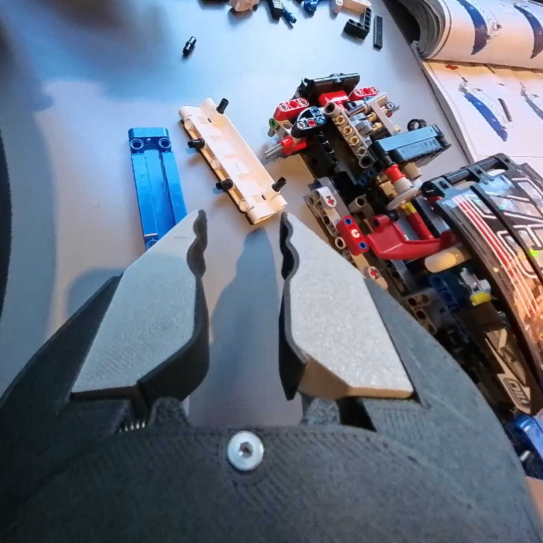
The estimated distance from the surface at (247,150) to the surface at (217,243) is 6.5 cm.
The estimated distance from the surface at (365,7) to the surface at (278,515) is 39.0 cm.
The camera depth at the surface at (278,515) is 4.7 cm.
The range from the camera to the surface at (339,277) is 9.8 cm.
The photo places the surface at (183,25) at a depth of 20.9 cm.
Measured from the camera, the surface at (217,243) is 16.8 cm away.
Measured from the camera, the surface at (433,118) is 27.1 cm away.
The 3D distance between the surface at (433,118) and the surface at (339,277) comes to 25.4 cm.
